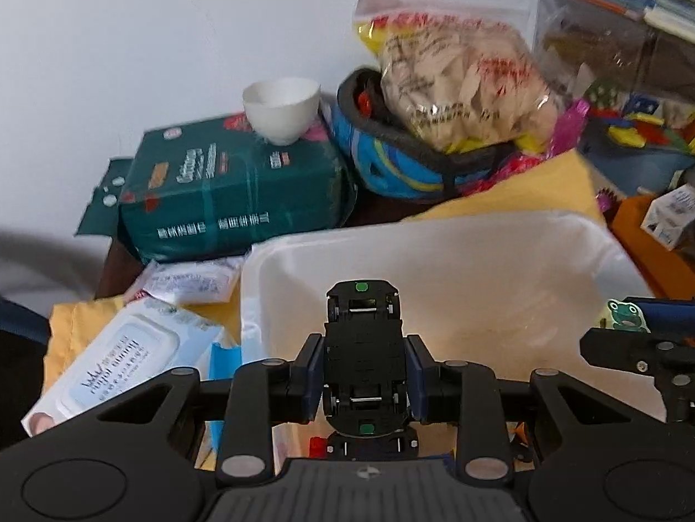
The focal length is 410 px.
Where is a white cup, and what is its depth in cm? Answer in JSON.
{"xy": [282, 108], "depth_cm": 41.0}
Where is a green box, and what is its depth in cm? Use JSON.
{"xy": [232, 191], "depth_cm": 41.1}
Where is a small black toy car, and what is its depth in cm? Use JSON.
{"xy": [363, 356], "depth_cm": 13.5}
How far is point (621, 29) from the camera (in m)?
0.367
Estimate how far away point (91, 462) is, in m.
0.052
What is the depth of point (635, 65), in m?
0.377
